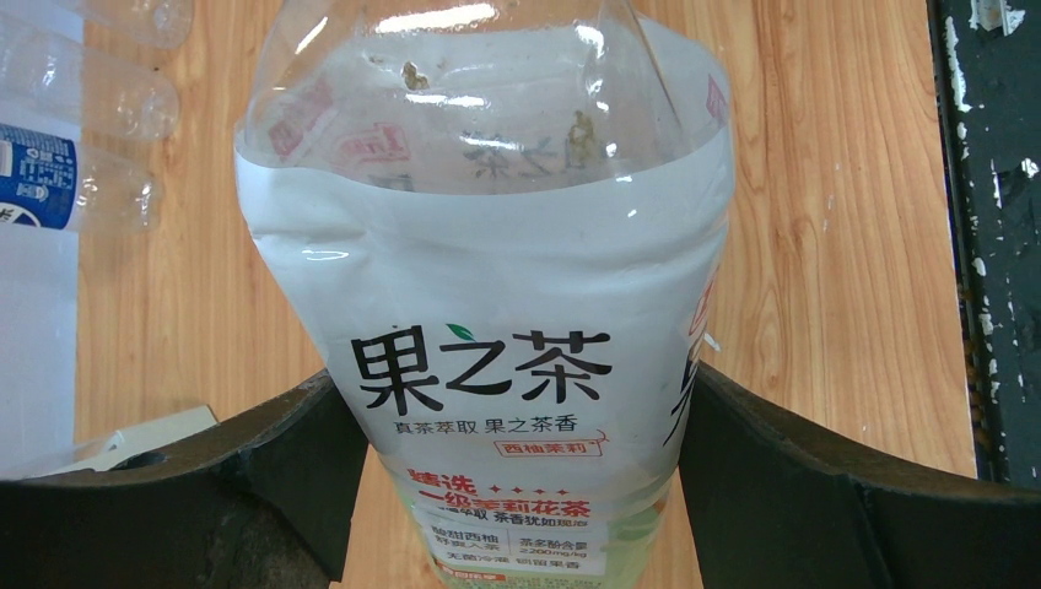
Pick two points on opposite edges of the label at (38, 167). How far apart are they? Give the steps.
Actual size ~ 7.0 cm
Edges: (38, 133), (38, 226)
Size in pixels = 226 - 133 = 93 px
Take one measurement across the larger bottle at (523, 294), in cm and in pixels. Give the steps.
Actual size ~ 6.9 cm
Edges: (286, 294), (707, 294)
Size in pixels = 707 - 286 = 421 px
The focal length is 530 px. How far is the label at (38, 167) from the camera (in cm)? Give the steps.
Depth = focal length * actual size / size in pixels = 530 * 7.0 / 93 = 39.9 cm
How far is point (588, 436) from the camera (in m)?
0.101
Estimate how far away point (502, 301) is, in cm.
8.2
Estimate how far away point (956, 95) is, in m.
0.224
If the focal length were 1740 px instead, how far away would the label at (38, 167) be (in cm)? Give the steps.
Depth = focal length * actual size / size in pixels = 1740 * 7.0 / 93 = 131.0 cm
